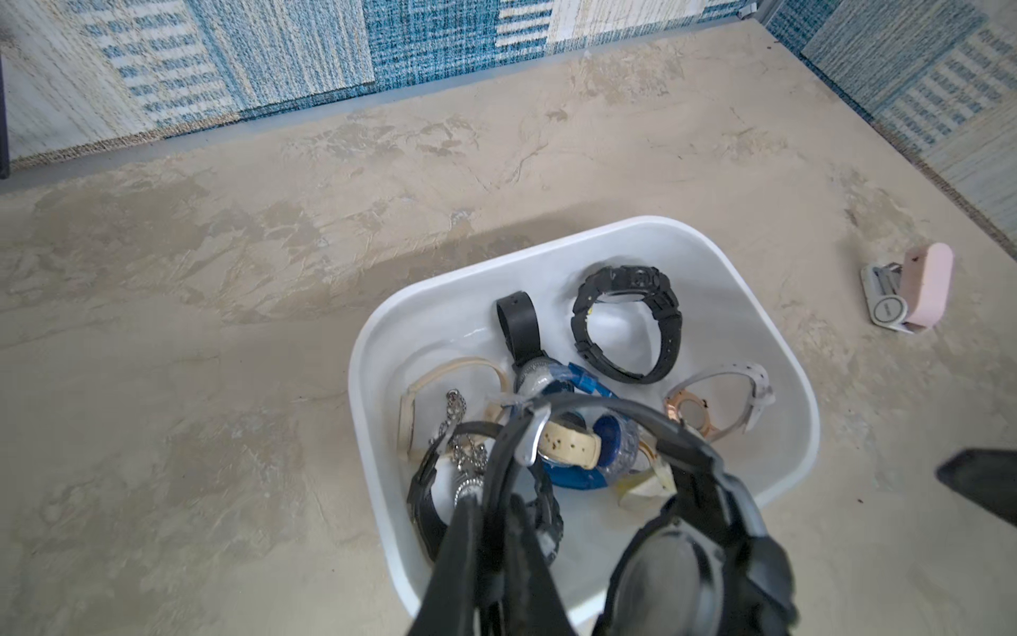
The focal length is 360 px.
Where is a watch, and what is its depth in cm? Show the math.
Location: (641, 281)
Edges: (626, 266), (626, 382)
Span in pixels = 382 - 266 = 116 px
Actual span: about 7.5 cm
Distance from the camera = focal length * actual span / span in pixels = 360 * 7.5 / 116 = 23.3 cm
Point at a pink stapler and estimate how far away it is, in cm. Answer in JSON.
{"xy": [906, 288], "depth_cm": 28.5}
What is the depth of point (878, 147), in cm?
40.1
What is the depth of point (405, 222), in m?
0.291
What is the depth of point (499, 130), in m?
0.346
